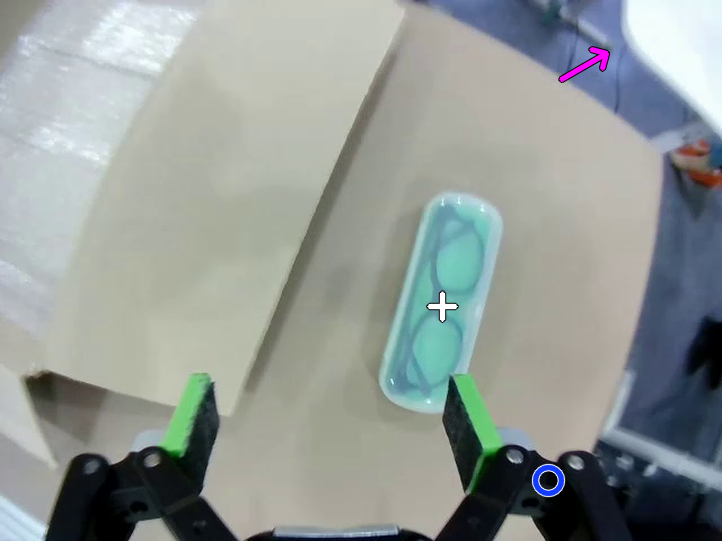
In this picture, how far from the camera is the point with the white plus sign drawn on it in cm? about 28.6 cm
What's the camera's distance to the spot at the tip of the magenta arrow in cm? about 132.5 cm
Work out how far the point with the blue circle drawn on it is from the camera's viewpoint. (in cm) about 9.0 cm
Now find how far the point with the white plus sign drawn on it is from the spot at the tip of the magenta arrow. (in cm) about 172.9 cm
